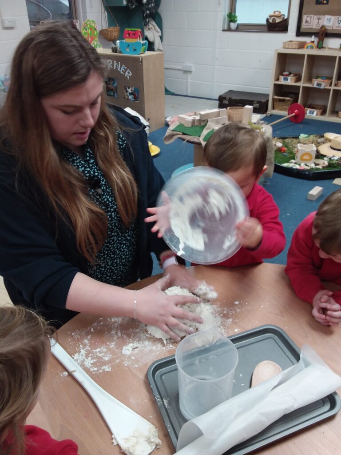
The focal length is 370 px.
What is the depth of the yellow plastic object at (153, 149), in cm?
347.7
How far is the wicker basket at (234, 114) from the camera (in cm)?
266.4
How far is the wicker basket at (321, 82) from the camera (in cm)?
399.4
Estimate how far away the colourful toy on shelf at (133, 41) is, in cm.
374.0
